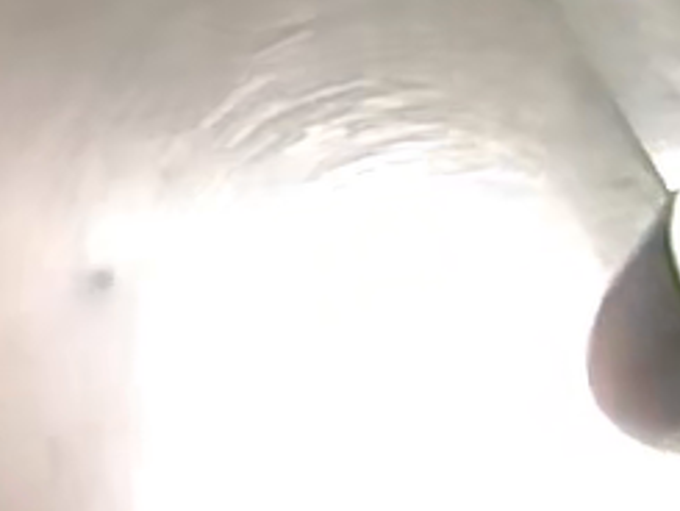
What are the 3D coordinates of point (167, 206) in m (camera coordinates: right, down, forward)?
(-0.078, -0.022, 0.742)

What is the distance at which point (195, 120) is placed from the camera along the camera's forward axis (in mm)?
752

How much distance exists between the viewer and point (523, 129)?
2.463 feet

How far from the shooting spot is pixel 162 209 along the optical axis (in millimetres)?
742

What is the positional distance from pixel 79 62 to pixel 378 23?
0.140 meters

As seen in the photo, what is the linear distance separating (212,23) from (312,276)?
0.421ft

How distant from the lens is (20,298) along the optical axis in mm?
732

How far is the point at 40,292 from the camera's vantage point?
732 millimetres

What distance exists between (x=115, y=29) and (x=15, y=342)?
0.157m

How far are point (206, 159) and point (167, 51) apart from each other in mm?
56

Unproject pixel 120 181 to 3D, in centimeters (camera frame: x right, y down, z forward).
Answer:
(-10.0, -3.4, 74.5)

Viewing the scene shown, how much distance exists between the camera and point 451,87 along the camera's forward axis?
2.471ft

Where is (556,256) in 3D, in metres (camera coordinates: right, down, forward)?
(0.095, 0.001, 0.740)

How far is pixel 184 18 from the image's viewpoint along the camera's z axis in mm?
768

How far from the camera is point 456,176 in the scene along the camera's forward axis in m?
0.744

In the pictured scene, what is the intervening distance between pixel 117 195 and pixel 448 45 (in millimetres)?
165

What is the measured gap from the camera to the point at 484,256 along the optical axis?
0.739 metres

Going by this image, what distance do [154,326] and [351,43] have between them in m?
0.157
